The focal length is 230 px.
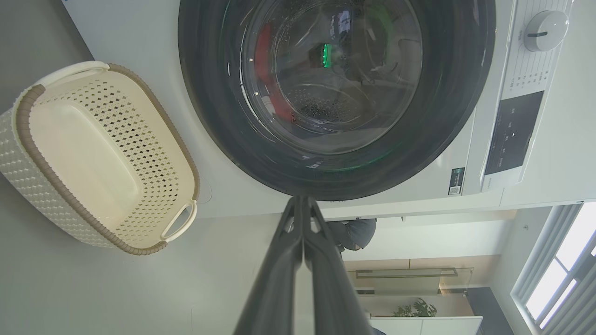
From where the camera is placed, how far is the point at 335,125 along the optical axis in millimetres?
467

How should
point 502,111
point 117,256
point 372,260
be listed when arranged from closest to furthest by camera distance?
point 502,111 → point 117,256 → point 372,260

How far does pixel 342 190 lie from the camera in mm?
458

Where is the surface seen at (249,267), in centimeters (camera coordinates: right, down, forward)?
(-22.7, 40.7, 103.9)

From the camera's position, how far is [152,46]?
0.381 meters

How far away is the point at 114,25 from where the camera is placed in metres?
0.367

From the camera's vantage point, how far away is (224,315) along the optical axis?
79.1 centimetres

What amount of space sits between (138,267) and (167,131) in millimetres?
316

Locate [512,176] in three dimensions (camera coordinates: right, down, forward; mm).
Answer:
(433, -5, 455)

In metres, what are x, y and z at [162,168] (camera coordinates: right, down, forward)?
(-0.294, -0.022, 0.486)

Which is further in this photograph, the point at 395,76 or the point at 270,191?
the point at 270,191

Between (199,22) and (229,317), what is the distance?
0.889 m

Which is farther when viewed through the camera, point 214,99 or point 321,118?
point 321,118

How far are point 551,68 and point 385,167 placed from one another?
0.280 meters

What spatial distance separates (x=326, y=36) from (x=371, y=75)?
0.347ft

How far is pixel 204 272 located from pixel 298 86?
2.084ft

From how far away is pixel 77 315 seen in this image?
1.208 ft

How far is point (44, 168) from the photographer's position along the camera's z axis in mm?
225

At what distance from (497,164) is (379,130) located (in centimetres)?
24.8

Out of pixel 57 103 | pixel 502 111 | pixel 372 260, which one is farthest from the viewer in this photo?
pixel 372 260

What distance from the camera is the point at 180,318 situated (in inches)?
23.60

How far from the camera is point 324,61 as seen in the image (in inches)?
16.72

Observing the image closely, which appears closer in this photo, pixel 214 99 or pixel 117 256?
pixel 214 99
